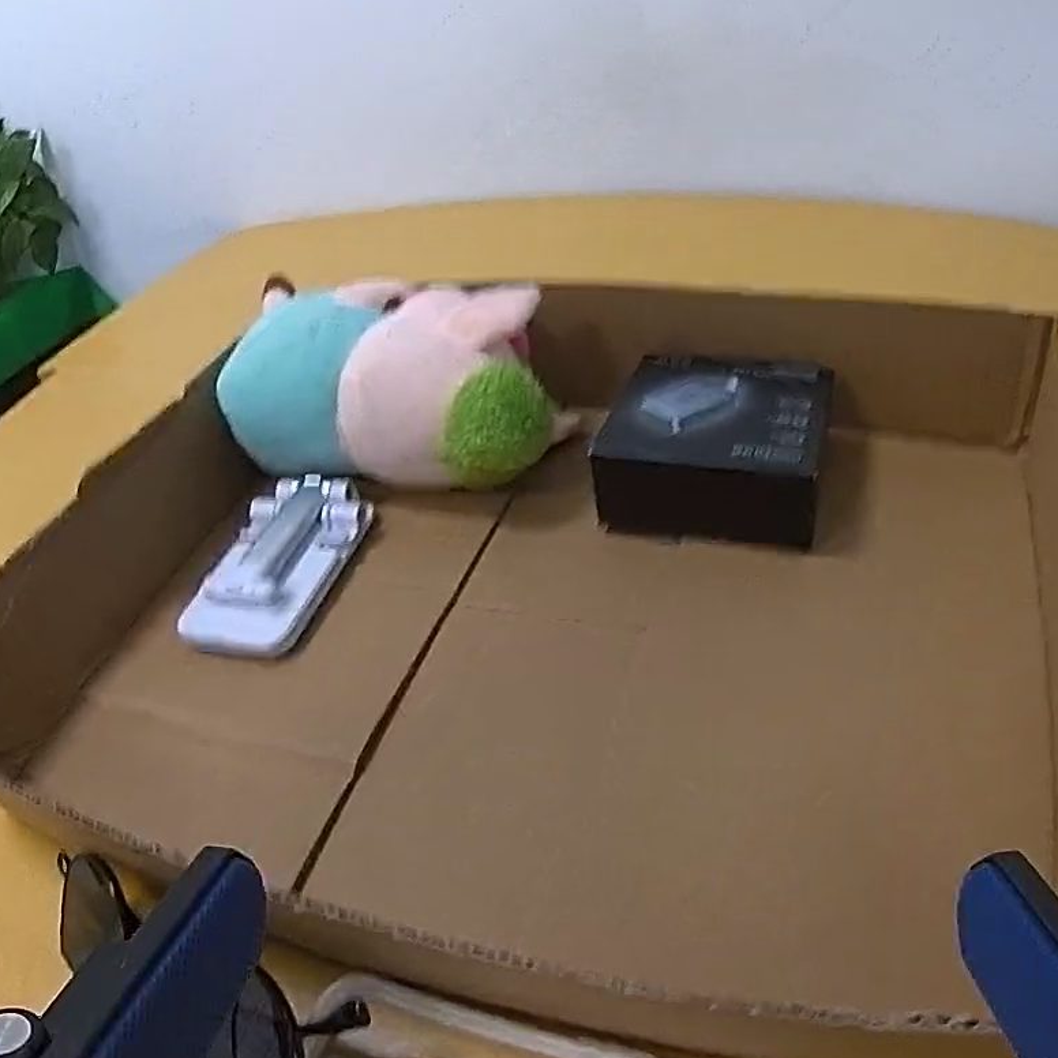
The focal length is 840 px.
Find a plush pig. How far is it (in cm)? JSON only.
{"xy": [394, 387], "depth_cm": 37.4}
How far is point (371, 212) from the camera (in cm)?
93.2
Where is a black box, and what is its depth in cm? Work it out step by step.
Location: (715, 469)
Opposite edges: (594, 436), (819, 458)
Span in the image = sqrt((819 - 594)^2 + (458 - 436)^2) = 226 px
Actual span: about 10.0 cm
Depth = focal length * actual span / span in the image = 840 * 10.0 / 226 = 37.2 cm
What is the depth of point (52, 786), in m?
0.30
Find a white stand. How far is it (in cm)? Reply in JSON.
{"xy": [278, 565], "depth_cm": 36.6}
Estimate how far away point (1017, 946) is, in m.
0.09
